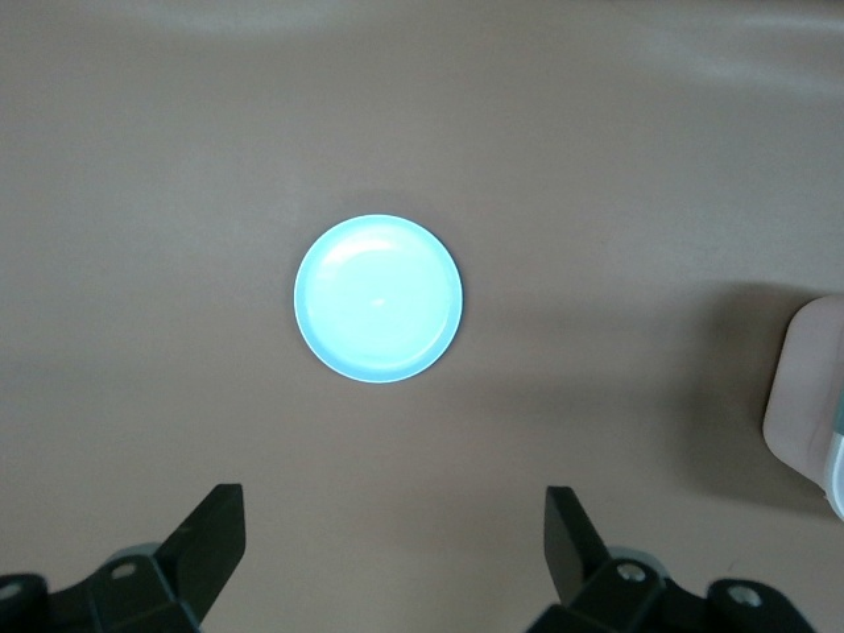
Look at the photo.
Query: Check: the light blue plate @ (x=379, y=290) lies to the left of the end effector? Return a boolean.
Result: True
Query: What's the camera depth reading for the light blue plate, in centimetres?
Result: Its depth is about 57.8 cm.
